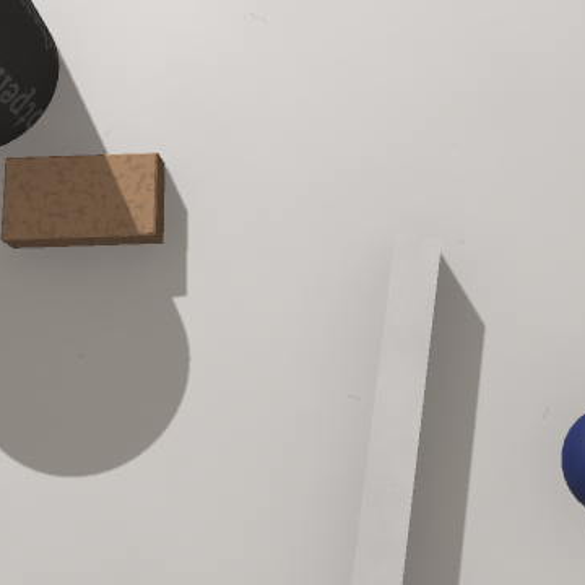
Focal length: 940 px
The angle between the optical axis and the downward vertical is 14°.
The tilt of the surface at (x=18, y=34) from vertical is 2°.
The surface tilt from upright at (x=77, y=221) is 90°.
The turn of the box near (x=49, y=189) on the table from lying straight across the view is 1°.
